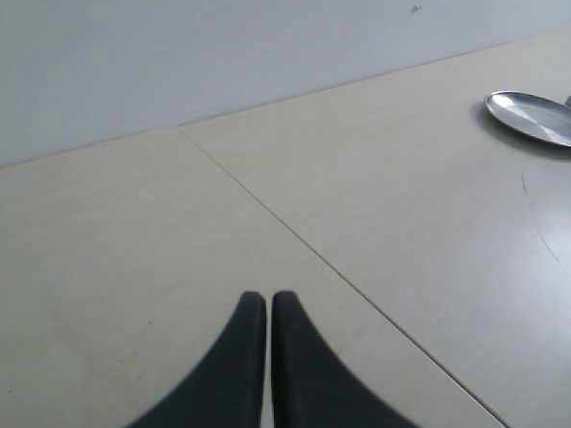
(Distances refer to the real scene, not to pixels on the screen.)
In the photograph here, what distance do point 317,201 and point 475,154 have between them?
28.8 centimetres

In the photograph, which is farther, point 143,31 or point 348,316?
point 143,31

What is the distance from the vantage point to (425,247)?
1.741 feet

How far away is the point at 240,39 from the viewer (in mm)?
651

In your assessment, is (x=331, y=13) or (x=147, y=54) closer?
(x=147, y=54)

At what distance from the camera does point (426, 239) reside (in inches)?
21.30

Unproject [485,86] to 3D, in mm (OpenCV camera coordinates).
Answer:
(387, -248, 925)

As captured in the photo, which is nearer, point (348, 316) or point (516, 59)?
point (348, 316)

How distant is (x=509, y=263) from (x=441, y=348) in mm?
159

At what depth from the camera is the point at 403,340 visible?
1.404 ft

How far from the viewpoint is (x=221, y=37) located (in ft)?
2.066

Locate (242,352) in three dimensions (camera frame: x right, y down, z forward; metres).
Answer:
(-0.008, 0.025, 0.087)

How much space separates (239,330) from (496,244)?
51.8cm

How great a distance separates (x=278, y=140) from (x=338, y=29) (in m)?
0.230

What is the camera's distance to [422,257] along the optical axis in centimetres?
51.8

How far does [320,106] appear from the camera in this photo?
77.9cm

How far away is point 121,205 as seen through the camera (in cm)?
52.8

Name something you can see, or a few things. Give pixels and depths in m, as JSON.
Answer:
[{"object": "steel dish", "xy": [537, 118], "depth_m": 0.814}]
